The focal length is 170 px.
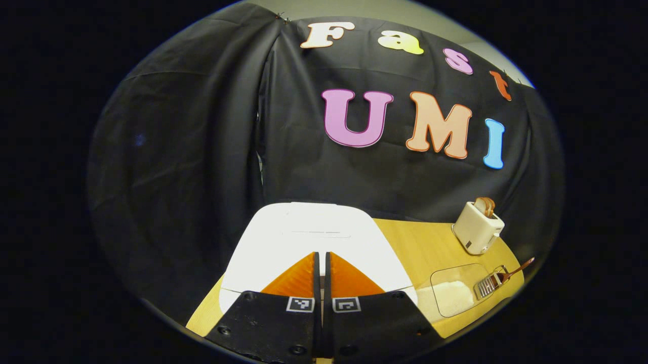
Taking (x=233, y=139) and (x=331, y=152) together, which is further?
(x=331, y=152)

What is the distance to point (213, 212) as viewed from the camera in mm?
549

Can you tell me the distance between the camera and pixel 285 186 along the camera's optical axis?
73.9 centimetres

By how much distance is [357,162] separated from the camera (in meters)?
0.662

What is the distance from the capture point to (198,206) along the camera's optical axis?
0.465 metres

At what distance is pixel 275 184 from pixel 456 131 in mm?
860

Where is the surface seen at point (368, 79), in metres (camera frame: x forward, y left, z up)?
(0.510, -0.179, 0.492)

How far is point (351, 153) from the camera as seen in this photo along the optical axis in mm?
656

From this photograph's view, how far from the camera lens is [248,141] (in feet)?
1.977

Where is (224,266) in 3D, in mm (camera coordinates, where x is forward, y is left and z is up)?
(605, 514, -467)

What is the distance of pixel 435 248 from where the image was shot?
42.3cm

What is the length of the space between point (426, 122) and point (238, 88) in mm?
772

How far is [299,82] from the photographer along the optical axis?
0.580 metres

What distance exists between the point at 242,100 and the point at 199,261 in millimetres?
789

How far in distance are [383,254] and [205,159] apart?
0.621 meters

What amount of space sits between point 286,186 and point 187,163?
45.6 cm

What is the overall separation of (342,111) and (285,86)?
0.961 ft

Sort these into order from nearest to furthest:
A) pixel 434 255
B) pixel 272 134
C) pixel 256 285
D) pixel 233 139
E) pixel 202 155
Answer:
pixel 256 285, pixel 434 255, pixel 202 155, pixel 233 139, pixel 272 134

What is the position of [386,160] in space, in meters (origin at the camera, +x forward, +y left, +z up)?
(0.623, -0.250, 0.118)

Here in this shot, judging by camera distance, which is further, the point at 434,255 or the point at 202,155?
the point at 202,155

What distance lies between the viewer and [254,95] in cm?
54.5

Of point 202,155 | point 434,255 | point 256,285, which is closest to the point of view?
point 256,285
